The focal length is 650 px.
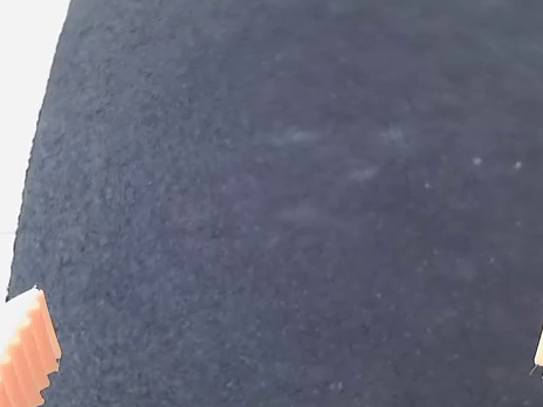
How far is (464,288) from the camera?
1.125 feet

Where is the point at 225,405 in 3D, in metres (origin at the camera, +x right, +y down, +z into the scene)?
(-0.025, 0.108, 0.330)

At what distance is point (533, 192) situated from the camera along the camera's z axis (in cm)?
36.3

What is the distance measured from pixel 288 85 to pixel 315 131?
0.130 feet

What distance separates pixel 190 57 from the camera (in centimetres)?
43.2

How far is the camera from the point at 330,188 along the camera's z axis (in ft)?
1.239

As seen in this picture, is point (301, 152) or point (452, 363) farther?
point (301, 152)

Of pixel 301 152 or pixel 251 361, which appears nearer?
pixel 251 361

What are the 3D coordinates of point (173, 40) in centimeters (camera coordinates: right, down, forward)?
(-7.0, -11.5, 44.1)

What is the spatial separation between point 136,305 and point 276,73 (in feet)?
0.575

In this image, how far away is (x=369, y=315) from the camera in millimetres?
343

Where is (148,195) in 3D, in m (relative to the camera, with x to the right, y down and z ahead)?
(-0.075, -0.005, 0.389)

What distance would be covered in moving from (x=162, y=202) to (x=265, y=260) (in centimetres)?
7.4

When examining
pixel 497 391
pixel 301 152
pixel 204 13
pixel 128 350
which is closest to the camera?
pixel 497 391

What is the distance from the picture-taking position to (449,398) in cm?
31.8

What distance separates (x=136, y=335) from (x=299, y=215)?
11.6 cm

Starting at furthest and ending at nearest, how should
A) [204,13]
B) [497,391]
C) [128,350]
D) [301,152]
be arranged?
[204,13] → [301,152] → [128,350] → [497,391]

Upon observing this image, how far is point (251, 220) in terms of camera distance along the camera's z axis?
374 mm

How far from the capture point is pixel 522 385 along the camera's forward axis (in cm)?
31.5

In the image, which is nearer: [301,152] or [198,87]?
[301,152]

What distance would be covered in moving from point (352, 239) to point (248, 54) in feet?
0.493

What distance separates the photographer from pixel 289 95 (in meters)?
0.409

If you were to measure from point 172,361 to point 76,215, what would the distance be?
0.114m
